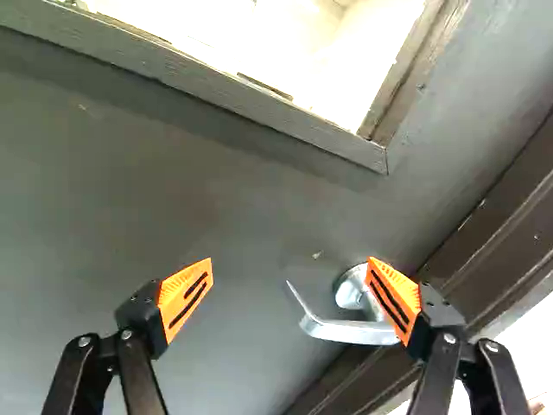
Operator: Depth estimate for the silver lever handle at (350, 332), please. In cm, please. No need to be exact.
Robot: approximately 20 centimeters
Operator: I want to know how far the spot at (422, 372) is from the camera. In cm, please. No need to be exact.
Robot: approximately 9 centimeters
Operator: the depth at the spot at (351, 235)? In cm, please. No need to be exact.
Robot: approximately 23 centimeters
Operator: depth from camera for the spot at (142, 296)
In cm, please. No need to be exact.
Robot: approximately 12 centimeters
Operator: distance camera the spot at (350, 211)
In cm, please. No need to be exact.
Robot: approximately 22 centimeters
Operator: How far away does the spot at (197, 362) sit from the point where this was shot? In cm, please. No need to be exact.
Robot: approximately 30 centimeters
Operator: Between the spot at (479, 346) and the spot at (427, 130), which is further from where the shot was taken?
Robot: the spot at (427, 130)
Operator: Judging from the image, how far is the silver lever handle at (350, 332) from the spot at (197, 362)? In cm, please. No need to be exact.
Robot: approximately 24 centimeters
